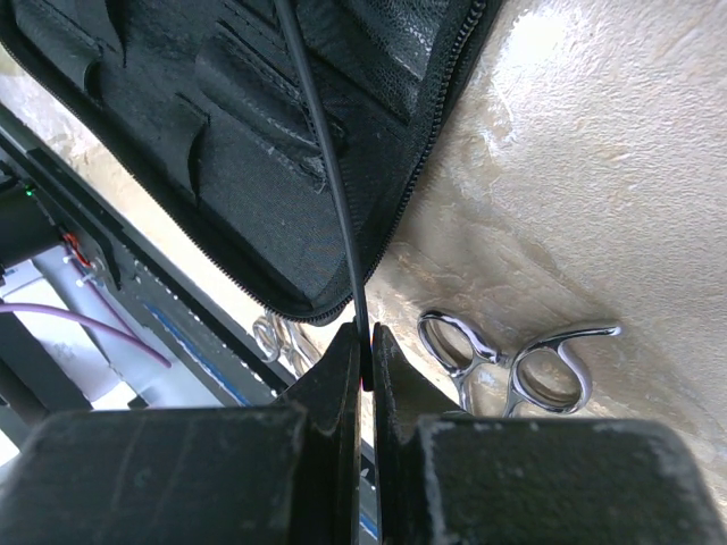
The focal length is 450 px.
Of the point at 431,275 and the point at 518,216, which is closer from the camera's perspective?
the point at 518,216

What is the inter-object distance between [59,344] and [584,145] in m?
0.86

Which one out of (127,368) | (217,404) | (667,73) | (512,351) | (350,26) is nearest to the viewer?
(667,73)

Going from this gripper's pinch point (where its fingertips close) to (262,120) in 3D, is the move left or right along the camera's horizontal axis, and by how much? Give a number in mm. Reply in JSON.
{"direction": "left", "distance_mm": 31}

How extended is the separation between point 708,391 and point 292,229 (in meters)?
0.13

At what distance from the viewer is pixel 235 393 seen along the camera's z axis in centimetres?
36.2

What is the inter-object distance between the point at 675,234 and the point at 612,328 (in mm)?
28

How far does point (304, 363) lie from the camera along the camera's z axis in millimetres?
252

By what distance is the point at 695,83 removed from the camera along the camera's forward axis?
75mm

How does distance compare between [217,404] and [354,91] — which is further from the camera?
[217,404]

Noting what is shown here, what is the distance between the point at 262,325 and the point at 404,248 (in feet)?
0.45

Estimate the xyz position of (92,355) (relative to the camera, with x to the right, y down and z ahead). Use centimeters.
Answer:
(-49.0, 13.4, 77.4)

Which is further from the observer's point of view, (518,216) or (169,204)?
(169,204)

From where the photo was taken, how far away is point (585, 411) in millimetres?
132

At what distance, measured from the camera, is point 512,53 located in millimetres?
92

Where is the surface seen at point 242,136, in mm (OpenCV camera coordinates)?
(-43, -47, 147)

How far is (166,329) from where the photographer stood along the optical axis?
392mm

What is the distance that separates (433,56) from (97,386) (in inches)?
35.11

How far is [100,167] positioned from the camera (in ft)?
0.99

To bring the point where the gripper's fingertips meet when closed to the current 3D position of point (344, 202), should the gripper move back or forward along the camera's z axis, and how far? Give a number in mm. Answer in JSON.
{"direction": "back", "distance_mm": 35}

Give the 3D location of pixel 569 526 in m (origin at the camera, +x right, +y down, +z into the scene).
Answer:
(0.013, 0.016, 0.029)

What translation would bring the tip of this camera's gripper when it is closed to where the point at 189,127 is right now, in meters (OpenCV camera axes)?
(-0.066, -0.073, 0.013)

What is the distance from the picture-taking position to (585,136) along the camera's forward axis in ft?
0.30

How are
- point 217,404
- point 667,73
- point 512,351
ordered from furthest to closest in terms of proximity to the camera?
point 217,404, point 512,351, point 667,73

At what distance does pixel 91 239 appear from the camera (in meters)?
0.38

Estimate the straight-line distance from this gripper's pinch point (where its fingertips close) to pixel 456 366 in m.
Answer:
0.03

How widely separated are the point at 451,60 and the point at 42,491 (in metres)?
0.10
